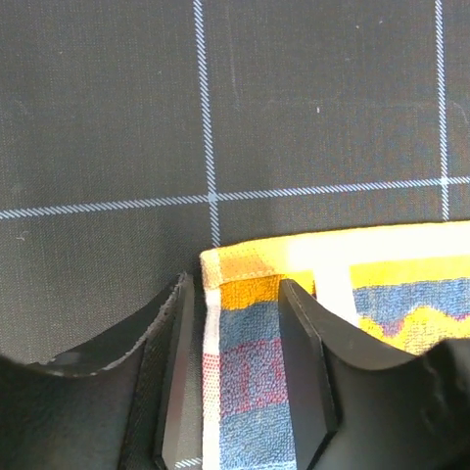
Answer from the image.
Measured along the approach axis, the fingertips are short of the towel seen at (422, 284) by 1 cm.
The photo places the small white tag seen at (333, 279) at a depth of 16 cm.
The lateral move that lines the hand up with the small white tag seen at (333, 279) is 4 cm to the right.
